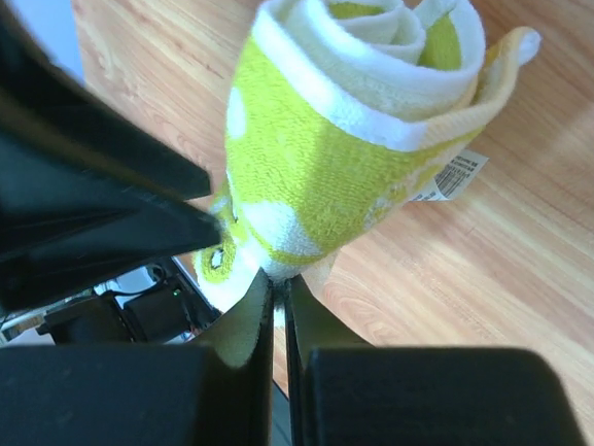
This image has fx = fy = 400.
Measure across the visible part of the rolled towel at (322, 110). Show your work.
Actual span: about 6.0 cm
Edge pixels: (249, 35), (409, 200)
Apparent span = sqrt((409 - 249)^2 + (200 - 35)^2) = 230 px
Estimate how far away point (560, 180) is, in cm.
13.2
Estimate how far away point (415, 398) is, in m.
0.032
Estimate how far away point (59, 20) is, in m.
0.469
